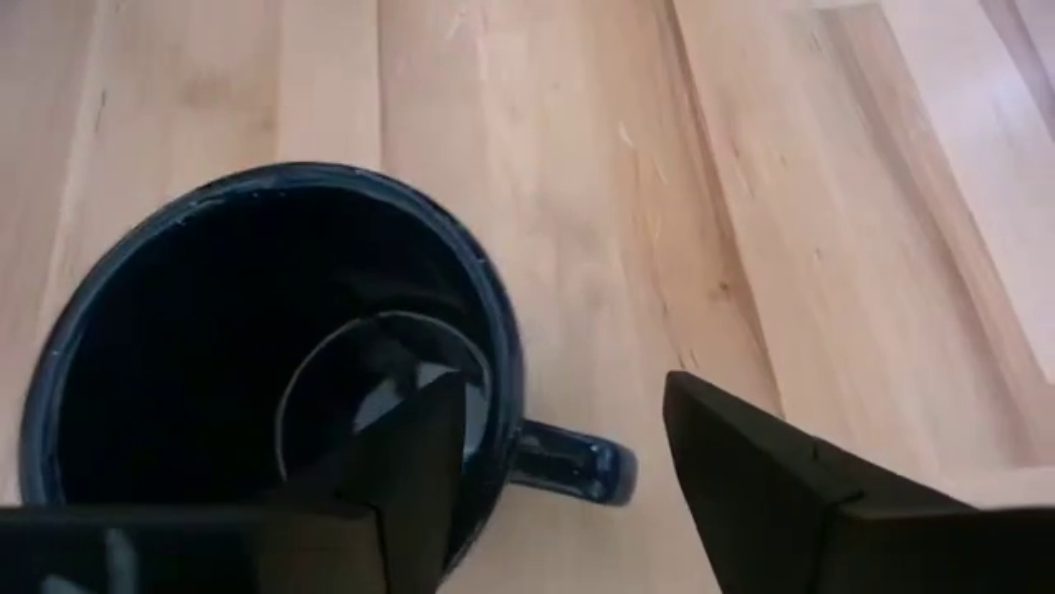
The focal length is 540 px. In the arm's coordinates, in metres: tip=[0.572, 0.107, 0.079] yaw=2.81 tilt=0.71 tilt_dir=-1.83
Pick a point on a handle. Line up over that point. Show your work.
Handle: at (567, 462)
Spot straight below the gripper: (571, 434)
Gap right in the picture ≈ -0.003 m
Gap up in the picture ≈ -0.013 m
Picture right, in the arm's axes = (cos(yaw), sin(yaw)) = (cos(2.81), sin(2.81)) = (-0.946, 0.326)
Picture up, in the arm's axes = (-sin(yaw), cos(yaw)) = (-0.326, -0.946)
Move = gap right * picture right + gap up * picture up = -0.003 * (-0.946, 0.326) + (-0.013) * (-0.326, -0.946) = (0.007, 0.011) m
New position = tip + move = (0.572, 0.107) + (0.007, 0.011) = (0.579, 0.118) m
Distance to move = sqrt(0.007^2 + 0.011^2) = 0.013 m
Lined up before moving (within 0.02 m)? 0.013 < 0.02, so yes
